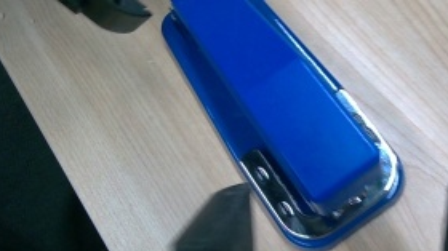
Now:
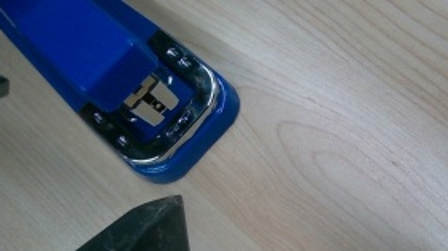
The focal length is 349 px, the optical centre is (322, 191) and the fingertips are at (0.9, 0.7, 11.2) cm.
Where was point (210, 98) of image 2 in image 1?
[387, 183]
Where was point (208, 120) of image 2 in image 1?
[376, 203]
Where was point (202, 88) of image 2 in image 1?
[382, 172]
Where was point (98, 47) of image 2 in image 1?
[334, 149]
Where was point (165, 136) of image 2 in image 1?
[331, 216]
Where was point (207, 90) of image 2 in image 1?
[386, 174]
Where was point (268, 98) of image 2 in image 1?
[435, 186]
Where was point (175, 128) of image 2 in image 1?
[343, 208]
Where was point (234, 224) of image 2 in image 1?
out of view
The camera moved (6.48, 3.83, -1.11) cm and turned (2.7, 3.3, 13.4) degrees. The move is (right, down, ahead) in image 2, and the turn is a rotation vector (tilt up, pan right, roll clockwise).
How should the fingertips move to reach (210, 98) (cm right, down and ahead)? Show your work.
In image 1: (387, 183)
Lens distortion: small
Without the rotation = (387, 183) rotated by (-2.7, -3.3, -13.4) degrees = (365, 187)
Parallax in x = 365 - 210 = 155 px
Pixels from centre = 365 - 322 = 43 px
Depth = (focal length * move right - pixels from centre * move ahead) / parallax = (349 * 6.48 - 43 * (-1.11)) / 155 = (2261.52 - (-47.73)) / 155 = 2309.25 / 155 = 14.9 cm
Right of the camera = (x - centre x) * depth / focal length = (210 - 322) * 14.9 / 349 = -4.8 cm
Down from the camera = (y - centre y) * depth / focal length = (98 - 191) * 14.9 / 349 = -4.0 cm
Offset = (right, down, depth) - fingertips = (-4.8, -4.0, 14.9) - (0.9, 0.7, 11.2) = (-5.7, -4.7, 3.7) cm
Between the fingers? no
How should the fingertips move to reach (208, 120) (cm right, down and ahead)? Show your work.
In image 1: (376, 203)
Lens distortion: small
Without the rotation = (376, 203) rotated by (-2.7, -3.3, -13.4) degrees = (359, 209)
Parallax in x = 359 - 208 = 151 px
Pixels from centre = 359 - 322 = 37 px
Depth = (focal length * move right - pixels from centre * move ahead) / parallax = (349 * 6.48 - 37 * (-1.11)) / 151 = (2261.52 - (-41.07)) / 151 = 2302.59 / 151 = 15.2 cm
Right of the camera = (x - centre x) * depth / focal length = (208 - 322) * 15.2 / 349 = -5.0 cm
Down from the camera = (y - centre y) * depth / focal length = (120 - 191) * 15.2 / 349 = -3.1 cm
Offset = (right, down, depth) - fingertips = (-5.0, -3.1, 15.2) - (0.9, 0.7, 11.2) = (-5.9, -3.8, 4.0) cm
Between the fingers? no
